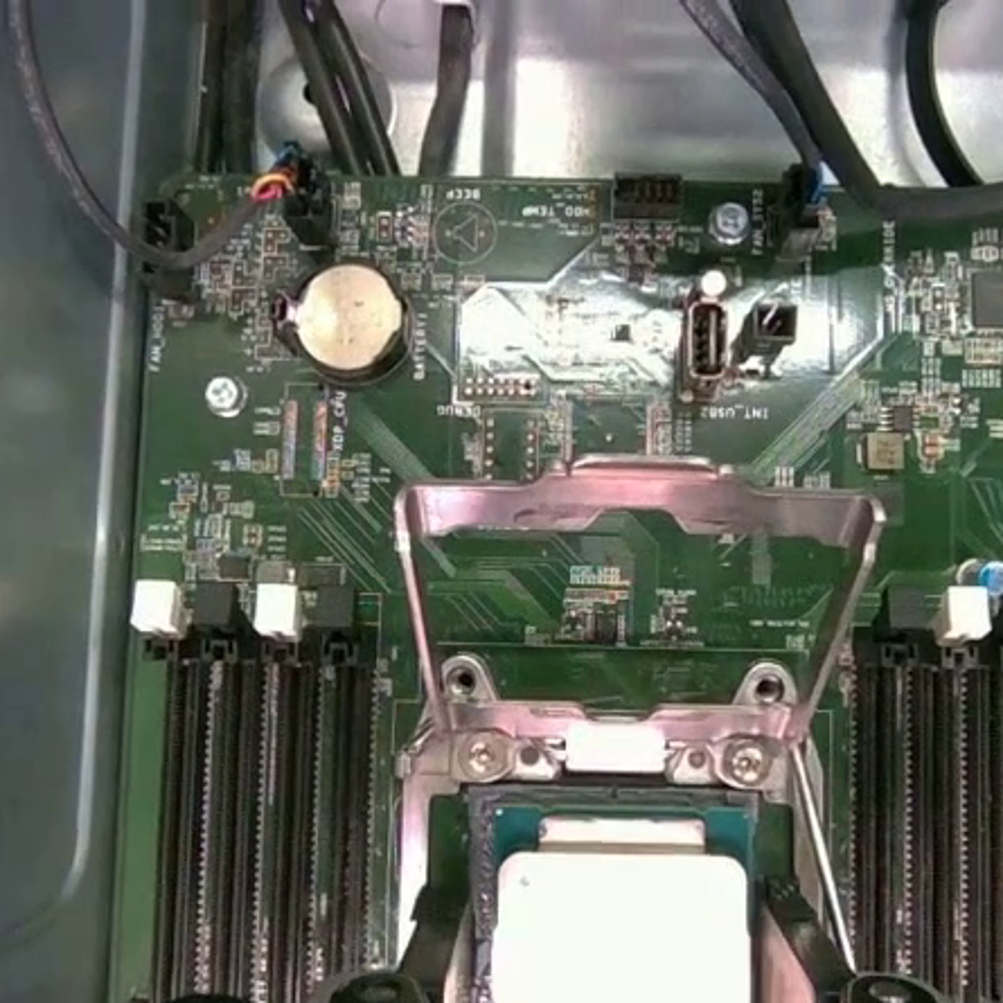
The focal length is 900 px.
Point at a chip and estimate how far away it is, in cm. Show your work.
Position in the image: (999, 291)
Opposite edges: (1000, 271), (1000, 330)
Size in the image = 330 - 271 = 59 px
Physical size: about 1.1 cm
Distance = focal length * physical size / size in the image = 900 * 1.1 / 59 = 16.8 cm
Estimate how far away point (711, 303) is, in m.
0.15
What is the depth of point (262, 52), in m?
0.19
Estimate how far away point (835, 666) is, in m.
0.16
